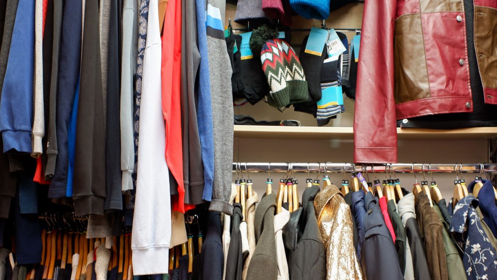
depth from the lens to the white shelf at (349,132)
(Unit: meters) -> 1.6
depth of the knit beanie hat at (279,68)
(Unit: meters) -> 1.6
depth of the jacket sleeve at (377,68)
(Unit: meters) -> 1.6
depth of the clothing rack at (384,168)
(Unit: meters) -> 1.6
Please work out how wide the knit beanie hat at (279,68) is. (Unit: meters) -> 0.1
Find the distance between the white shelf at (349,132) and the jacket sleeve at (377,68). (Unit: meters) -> 0.2
